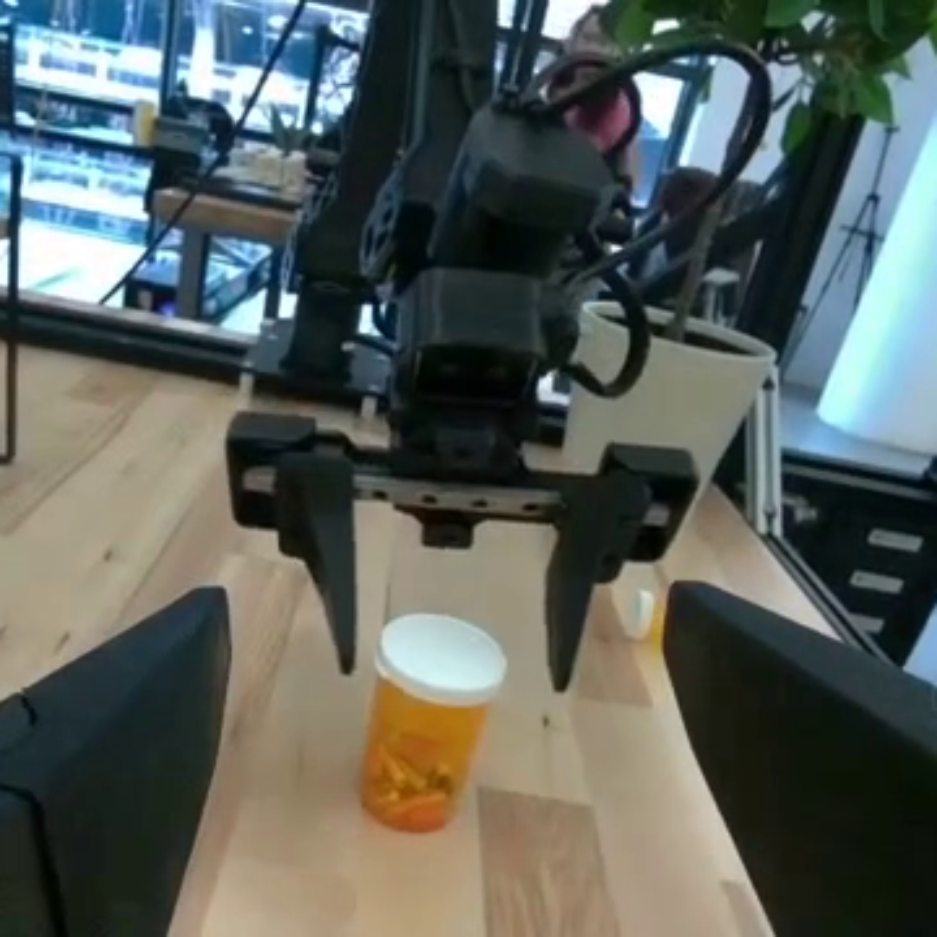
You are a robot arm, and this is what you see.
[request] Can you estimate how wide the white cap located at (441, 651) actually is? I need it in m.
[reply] Approximately 0.044m.
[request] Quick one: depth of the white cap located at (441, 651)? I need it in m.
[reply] Approximately 0.295m.
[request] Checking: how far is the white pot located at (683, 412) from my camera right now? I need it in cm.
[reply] Approximately 54.9cm.
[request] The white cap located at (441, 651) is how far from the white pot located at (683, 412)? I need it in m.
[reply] Approximately 0.327m.
